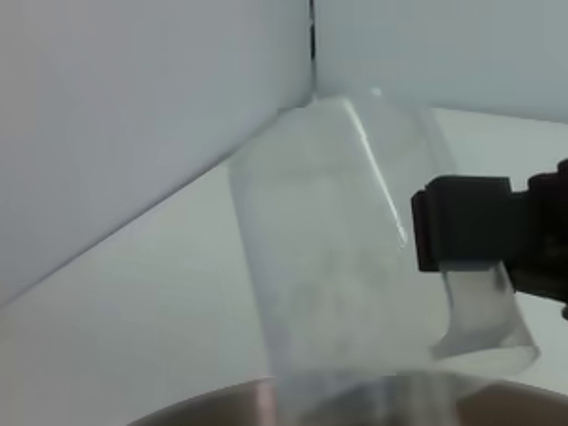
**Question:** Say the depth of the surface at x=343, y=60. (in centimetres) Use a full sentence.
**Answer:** From the lens, the surface at x=343, y=60 is about 88.2 cm away.

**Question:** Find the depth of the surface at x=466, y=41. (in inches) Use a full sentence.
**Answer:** The distance between the lens and the surface at x=466, y=41 is 32.6 in.

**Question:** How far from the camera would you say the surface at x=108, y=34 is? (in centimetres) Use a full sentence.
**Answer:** The z-distance from the camera to the surface at x=108, y=34 is 64.4 cm.

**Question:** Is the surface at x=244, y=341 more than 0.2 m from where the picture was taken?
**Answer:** yes

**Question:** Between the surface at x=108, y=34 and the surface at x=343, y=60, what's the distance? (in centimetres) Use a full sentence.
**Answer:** The straight-line distance between the surface at x=108, y=34 and the surface at x=343, y=60 is 27.9 cm.

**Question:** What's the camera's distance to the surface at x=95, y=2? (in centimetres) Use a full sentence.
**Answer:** The surface at x=95, y=2 sits 62.9 cm from the camera.

